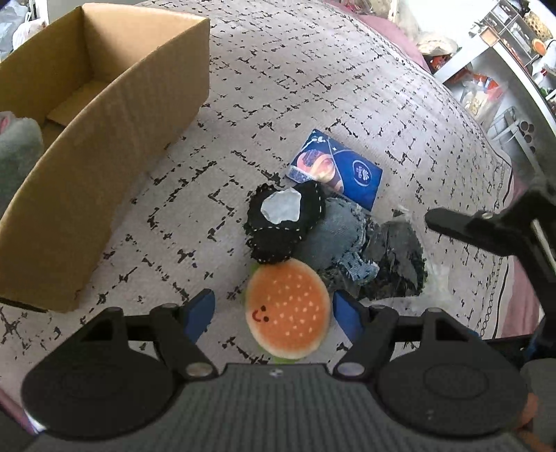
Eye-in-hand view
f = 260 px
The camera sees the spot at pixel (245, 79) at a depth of 24.2cm.
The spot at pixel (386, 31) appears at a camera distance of 48.8cm.
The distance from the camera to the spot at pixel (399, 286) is 16.0cm.
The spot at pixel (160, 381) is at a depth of 5.1cm.
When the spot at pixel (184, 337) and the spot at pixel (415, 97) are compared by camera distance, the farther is the spot at pixel (415, 97).
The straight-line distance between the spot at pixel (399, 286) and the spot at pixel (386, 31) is 69.4cm.
